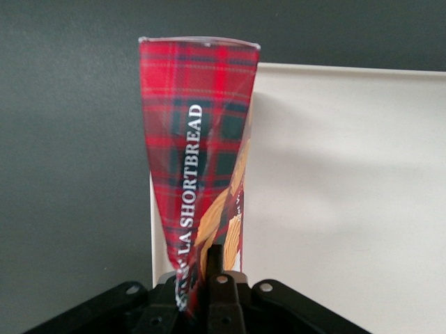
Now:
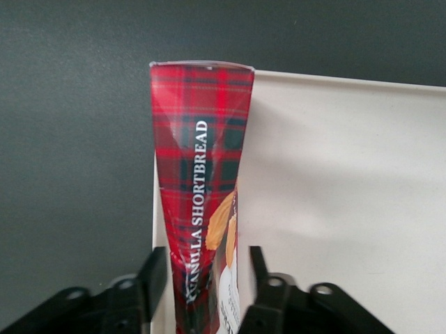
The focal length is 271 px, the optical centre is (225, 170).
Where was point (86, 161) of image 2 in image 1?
[86, 154]
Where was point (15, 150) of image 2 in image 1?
[19, 147]
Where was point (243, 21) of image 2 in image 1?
[227, 16]
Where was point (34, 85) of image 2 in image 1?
[33, 85]
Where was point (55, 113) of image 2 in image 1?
[54, 110]
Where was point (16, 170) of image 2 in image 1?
[21, 165]
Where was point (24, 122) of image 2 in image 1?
[25, 119]
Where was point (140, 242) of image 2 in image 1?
[140, 228]
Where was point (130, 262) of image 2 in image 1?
[132, 248]
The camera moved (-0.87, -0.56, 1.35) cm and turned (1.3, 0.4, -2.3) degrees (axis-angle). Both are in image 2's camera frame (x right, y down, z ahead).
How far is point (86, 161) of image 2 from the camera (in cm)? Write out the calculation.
Match in image 1: (86, 154)
Lens distortion: small
Without the rotation = (86, 154) rotated by (-1.3, -0.4, 2.3) degrees = (84, 155)
Shift in y = 155 - 161 = -6 px, too small to triangulate
Depth by eye: about 21.0 cm
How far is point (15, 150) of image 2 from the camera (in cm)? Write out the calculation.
Match in image 1: (19, 147)
Lens distortion: small
Without the rotation = (19, 147) rotated by (-1.3, -0.4, 2.3) degrees = (17, 145)
Shift in y = 145 - 150 = -5 px, too small to triangulate
Depth by eye: about 20.6 cm
